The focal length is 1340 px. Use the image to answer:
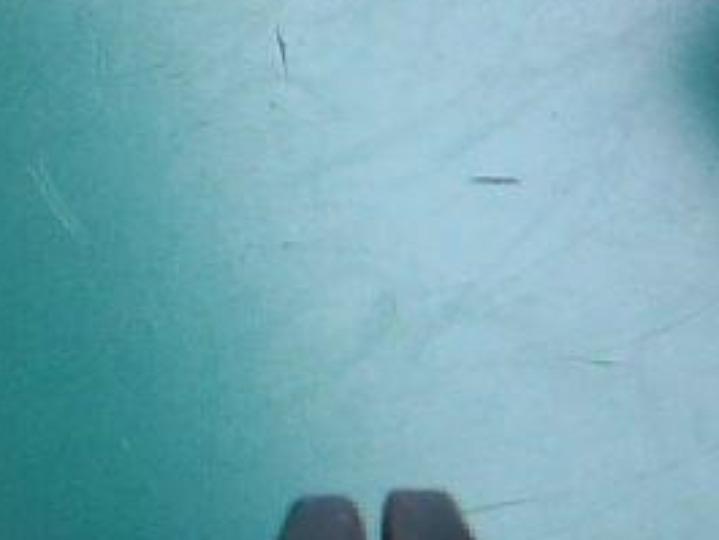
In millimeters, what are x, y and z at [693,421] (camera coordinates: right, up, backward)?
(62, -28, -250)

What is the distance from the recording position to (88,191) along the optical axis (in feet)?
0.845

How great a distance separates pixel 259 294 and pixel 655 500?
8.3cm

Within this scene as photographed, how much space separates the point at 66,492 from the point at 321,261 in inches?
2.50

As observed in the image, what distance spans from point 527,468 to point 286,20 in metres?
0.098

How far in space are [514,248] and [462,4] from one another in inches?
1.97

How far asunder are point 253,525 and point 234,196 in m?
0.062

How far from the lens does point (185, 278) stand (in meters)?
0.255

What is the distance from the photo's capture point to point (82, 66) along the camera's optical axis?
0.859ft

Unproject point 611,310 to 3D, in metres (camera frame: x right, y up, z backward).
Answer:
(0.048, -0.008, -0.254)

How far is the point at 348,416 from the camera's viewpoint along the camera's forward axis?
0.822 ft

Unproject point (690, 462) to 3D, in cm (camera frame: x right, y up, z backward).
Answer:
(6.1, -3.6, -24.9)

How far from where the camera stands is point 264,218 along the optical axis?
257 mm

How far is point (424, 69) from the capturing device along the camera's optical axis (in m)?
0.262

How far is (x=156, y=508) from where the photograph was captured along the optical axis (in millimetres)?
248

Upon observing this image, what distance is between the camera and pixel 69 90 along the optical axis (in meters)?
0.261

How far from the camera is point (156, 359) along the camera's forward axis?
0.252 meters

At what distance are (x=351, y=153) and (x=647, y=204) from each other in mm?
58
